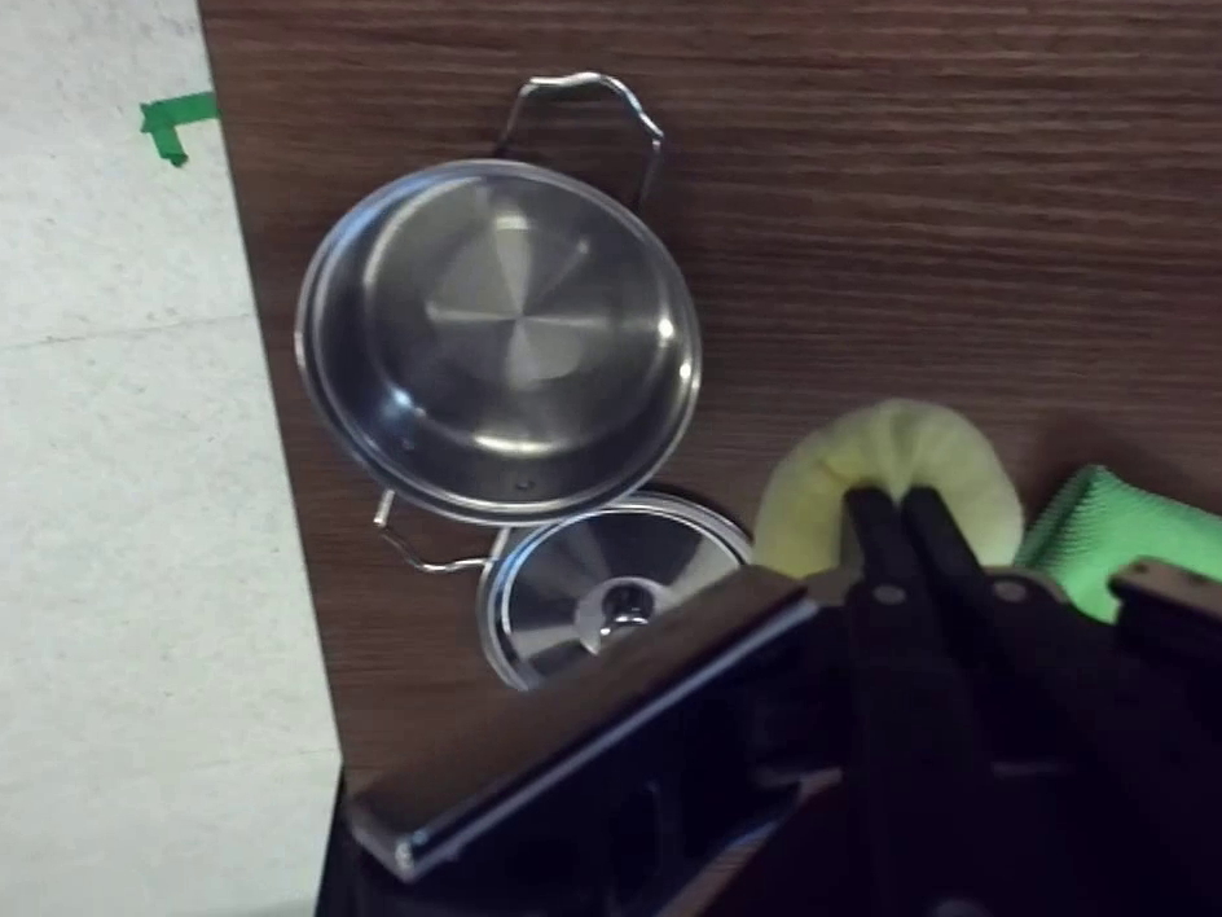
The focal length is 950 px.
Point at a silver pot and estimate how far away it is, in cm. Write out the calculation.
Pixel: (501, 325)
Edge pixels: (324, 420), (661, 244)
Size in the image = sqrt((661 - 324)^2 + (420 - 244)^2) = 380 px
True size: about 10.0 cm
Depth = focal length * true size / size in the image = 950 * 10.0 / 380 = 25.0 cm
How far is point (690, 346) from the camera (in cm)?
25.0
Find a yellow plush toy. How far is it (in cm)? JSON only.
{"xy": [897, 446], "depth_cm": 16.5}
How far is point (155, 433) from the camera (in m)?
1.028
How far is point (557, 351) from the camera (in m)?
0.258
